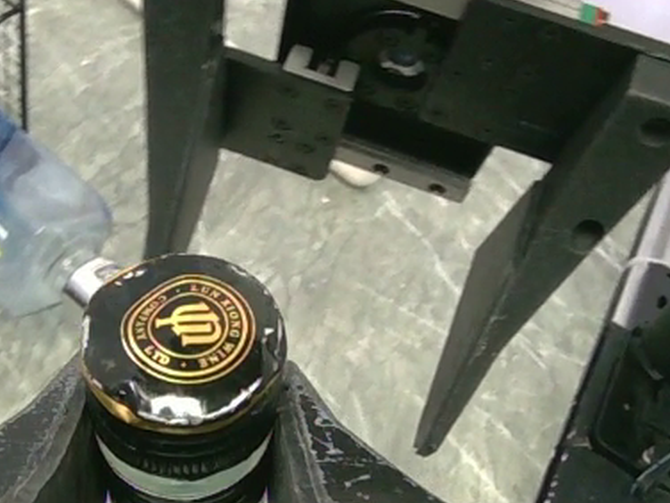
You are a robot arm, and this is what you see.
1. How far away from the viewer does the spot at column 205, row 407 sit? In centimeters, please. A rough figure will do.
around 10 centimeters
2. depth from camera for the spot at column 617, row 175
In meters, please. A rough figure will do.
around 0.20 meters
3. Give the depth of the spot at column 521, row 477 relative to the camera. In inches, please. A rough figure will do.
around 18 inches
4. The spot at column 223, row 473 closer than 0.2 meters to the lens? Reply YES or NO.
YES
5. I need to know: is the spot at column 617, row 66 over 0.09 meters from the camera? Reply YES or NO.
YES
